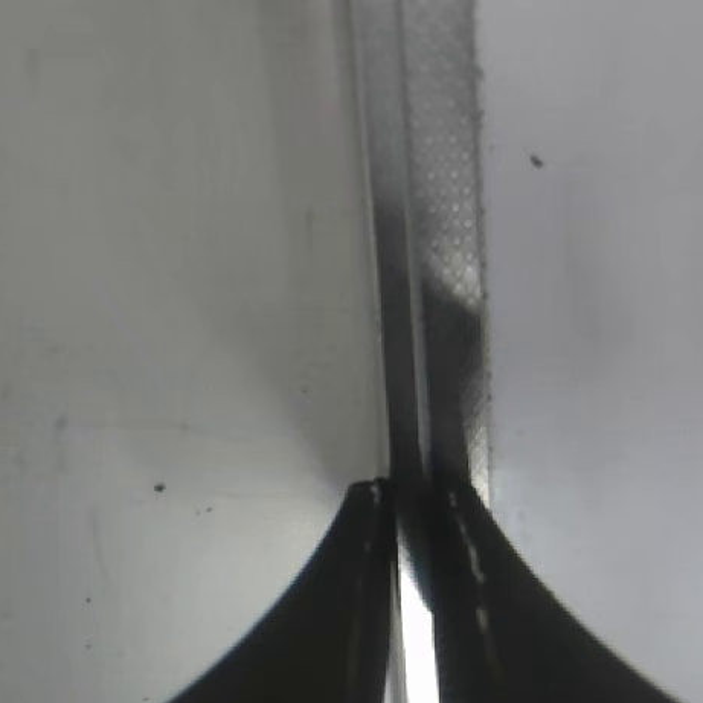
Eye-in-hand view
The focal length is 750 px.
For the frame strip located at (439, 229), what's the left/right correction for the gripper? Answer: 0.2 inches right
